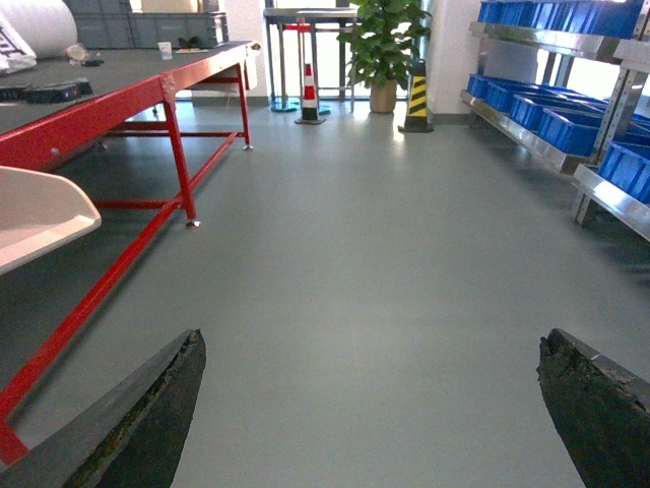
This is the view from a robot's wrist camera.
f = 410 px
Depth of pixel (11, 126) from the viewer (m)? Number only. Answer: 1.04
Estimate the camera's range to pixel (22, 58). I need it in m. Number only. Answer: 1.88
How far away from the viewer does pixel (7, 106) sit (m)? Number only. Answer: 1.23
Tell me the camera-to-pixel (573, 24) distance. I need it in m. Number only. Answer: 2.17
